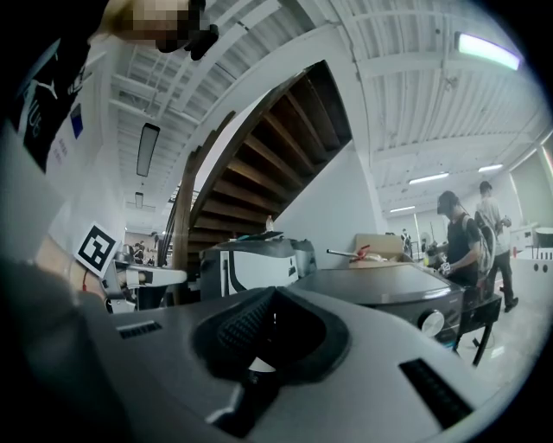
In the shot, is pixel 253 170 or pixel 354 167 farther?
pixel 354 167

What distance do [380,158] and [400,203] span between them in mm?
2596

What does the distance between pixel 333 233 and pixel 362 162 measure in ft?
4.258

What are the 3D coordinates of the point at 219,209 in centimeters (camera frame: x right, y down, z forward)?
(-72.4, -12.6, 152.8)

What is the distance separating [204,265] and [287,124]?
1.538m

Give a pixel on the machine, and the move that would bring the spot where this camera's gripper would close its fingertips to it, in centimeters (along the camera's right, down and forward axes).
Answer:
(388,291), offset (34.0, 16.3, 19.2)

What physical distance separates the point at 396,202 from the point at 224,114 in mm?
5246

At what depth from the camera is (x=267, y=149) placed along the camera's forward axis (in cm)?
132.8

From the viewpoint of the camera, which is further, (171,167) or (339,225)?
(171,167)

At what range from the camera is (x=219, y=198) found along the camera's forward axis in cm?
151.8

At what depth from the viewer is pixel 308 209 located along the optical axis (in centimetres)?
202.9

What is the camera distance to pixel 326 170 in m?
1.969

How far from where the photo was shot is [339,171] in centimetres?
187.8

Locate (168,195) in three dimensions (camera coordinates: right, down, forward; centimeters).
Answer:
(-280.7, -63.3, 270.9)

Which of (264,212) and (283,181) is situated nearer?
(283,181)

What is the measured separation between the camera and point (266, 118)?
1000 mm

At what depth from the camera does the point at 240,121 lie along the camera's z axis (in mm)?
1150

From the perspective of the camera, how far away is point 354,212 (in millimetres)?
1711
